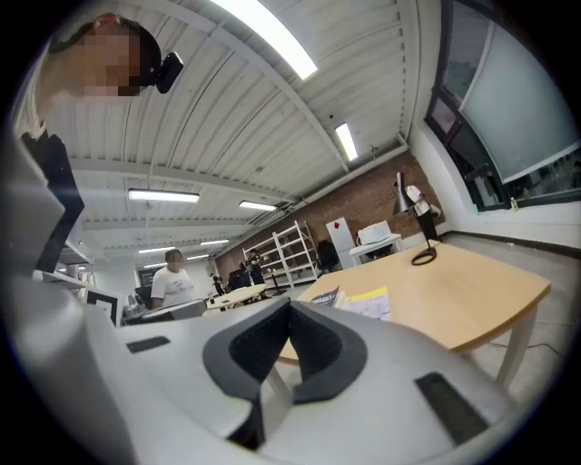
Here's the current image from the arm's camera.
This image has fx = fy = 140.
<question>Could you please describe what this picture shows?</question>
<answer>A wide-angle view from a gripper shows a workshop-like office with people, desks, shelving and a brick wall under bright ceiling lights.</answer>
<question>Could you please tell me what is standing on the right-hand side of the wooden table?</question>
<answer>It is a dark desk lamp with a round base.</answer>
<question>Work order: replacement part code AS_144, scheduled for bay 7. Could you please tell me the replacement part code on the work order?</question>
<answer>AS_144</answer>
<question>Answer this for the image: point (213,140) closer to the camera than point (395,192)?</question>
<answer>Yep</answer>
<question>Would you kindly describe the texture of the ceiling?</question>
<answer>The ceiling is white with a ribbed, corrugated pattern of parallel lines.</answer>
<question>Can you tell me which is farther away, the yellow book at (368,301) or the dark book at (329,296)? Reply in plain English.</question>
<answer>The dark book.</answer>
